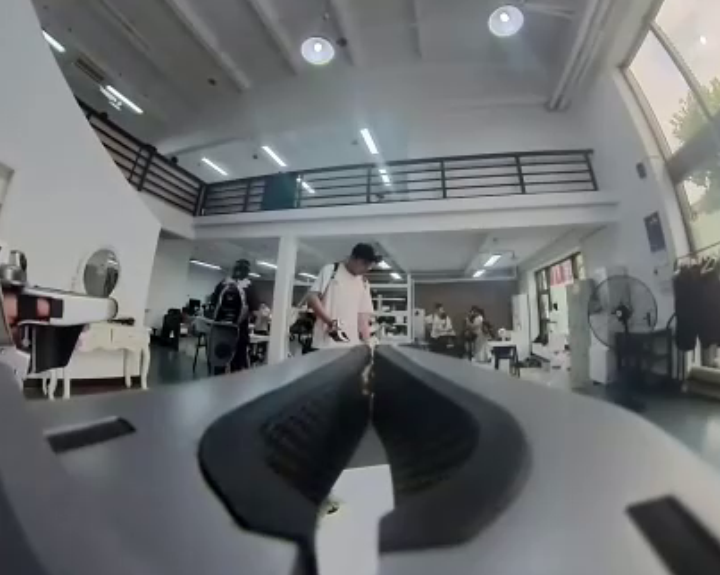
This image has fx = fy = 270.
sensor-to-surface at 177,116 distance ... 6.09 metres.
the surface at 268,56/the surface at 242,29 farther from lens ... The surface at 268,56.
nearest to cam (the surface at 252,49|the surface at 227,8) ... The surface at 227,8.
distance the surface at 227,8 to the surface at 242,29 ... 0.54 metres.
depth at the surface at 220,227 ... 4.91 metres.
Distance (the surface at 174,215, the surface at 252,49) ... 3.85 metres.
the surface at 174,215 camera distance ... 4.65 metres.
